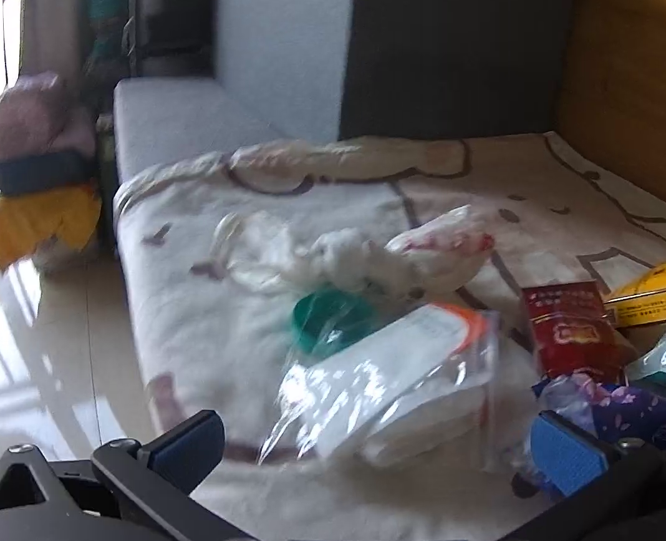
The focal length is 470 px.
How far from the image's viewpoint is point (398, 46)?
46.7 centimetres

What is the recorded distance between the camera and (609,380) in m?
0.222

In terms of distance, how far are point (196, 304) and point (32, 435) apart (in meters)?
0.811

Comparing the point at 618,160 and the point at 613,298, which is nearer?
the point at 613,298

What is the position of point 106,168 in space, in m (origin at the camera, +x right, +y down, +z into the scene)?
(-0.639, -0.294, 1.180)

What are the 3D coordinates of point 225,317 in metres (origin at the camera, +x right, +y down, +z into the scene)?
(-0.067, 0.029, 0.282)

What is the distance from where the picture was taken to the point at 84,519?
2.40 inches

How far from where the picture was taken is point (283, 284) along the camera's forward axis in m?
0.284

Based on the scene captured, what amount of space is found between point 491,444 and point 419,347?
0.201ft

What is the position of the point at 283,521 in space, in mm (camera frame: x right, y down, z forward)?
(-23, 104, 173)

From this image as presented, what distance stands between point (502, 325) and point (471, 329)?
98mm

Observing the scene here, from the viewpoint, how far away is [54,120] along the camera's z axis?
1.102 meters

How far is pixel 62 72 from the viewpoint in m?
1.285

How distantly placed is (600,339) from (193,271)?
0.891ft

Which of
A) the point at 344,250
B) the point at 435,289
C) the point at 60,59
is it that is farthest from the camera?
the point at 60,59

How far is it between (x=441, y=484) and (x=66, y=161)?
1253 millimetres

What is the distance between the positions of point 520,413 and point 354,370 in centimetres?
9.5

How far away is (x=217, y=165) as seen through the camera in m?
0.437

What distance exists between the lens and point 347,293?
277 millimetres

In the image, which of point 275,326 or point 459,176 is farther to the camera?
point 459,176

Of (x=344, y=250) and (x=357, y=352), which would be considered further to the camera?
(x=344, y=250)

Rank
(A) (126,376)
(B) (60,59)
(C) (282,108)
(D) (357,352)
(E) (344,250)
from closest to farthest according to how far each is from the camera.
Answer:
(D) (357,352)
(E) (344,250)
(C) (282,108)
(A) (126,376)
(B) (60,59)

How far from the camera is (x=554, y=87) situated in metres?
0.592
